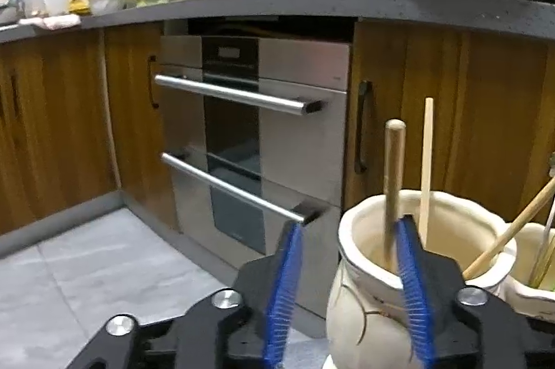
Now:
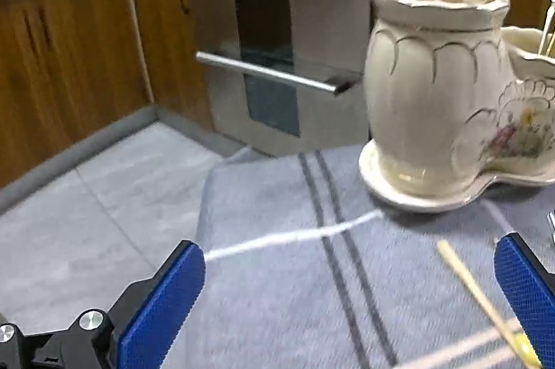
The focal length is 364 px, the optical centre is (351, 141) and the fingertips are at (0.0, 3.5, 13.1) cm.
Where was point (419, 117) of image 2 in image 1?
out of view
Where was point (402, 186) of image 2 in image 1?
out of view
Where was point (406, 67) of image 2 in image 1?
[377, 343]
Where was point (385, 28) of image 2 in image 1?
[353, 289]
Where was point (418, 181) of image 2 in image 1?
out of view
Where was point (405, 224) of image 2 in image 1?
out of view
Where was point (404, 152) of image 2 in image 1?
out of view
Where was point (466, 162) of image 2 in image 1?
out of view
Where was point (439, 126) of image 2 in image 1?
out of view
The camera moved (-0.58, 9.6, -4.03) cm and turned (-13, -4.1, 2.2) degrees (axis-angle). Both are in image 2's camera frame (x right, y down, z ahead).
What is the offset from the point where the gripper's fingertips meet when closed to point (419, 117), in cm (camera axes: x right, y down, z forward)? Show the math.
In image 1: out of view, so can't triangulate
Estimated depth: about 20.8 cm
Right of the camera = (x - centre x) * depth / focal length = (419 - 351) * 20.8 / 364 = 3.9 cm
Down from the camera = (y - centre y) * depth / focal length = (117 - 141) * 20.8 / 364 = -1.4 cm
Offset = (right, down, depth) - fingertips = (3.9, -1.4, 20.8) - (0.0, 3.5, 13.1) = (3.9, -4.9, 7.7) cm
Between the fingers? no
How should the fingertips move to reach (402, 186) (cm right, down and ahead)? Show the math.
In image 1: out of view, so can't triangulate
Estimated depth: about 25.1 cm
Right of the camera = (x - centre x) * depth / focal length = (402 - 351) * 25.1 / 364 = 3.5 cm
Down from the camera = (y - centre y) * depth / focal length = (186 - 141) * 25.1 / 364 = 3.1 cm
Offset = (right, down, depth) - fingertips = (3.5, 3.1, 25.1) - (0.0, 3.5, 13.1) = (3.5, -0.4, 12.0) cm
Between the fingers? no
